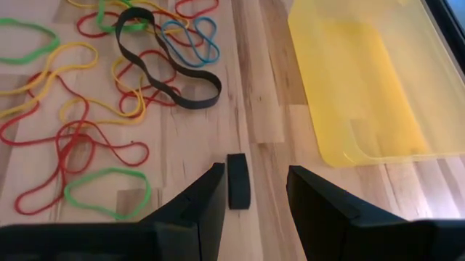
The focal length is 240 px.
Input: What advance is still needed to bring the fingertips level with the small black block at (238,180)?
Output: Something like 9.6 centimeters.
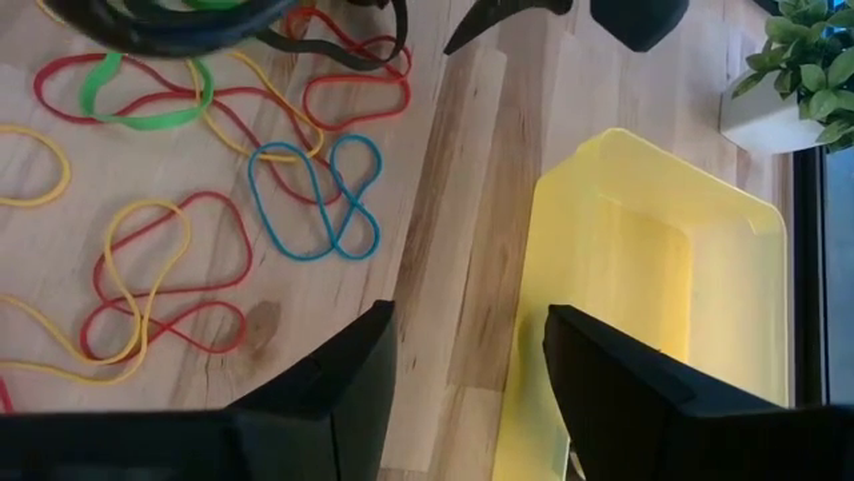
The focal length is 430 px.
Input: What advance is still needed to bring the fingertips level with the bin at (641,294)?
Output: Something like 20.0 centimeters.
